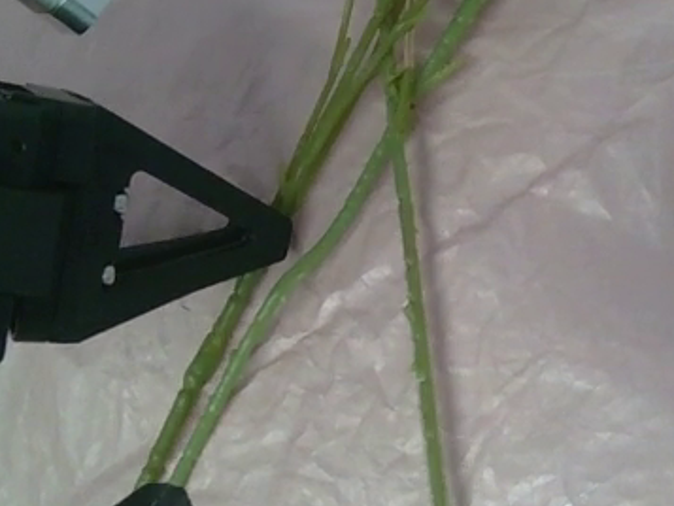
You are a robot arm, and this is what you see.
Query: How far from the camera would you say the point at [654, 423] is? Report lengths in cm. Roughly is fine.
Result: around 22 centimeters
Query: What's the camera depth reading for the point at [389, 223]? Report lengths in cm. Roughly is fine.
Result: around 27 centimeters
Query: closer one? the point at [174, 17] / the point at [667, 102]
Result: the point at [667, 102]
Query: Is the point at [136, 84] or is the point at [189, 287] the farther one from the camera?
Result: the point at [136, 84]
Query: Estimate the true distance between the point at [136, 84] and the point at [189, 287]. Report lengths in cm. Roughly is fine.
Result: around 12 centimeters
